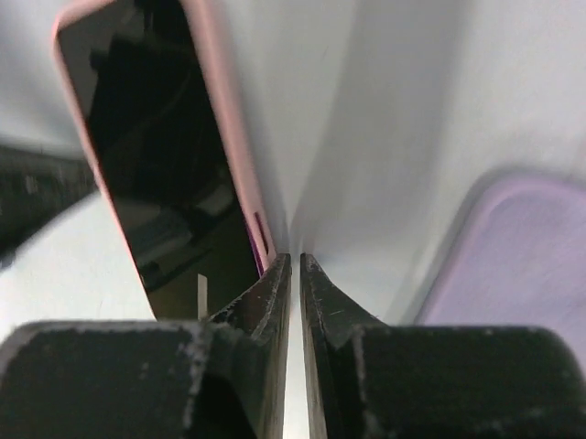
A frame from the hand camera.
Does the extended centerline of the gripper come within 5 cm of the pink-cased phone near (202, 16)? Nope.
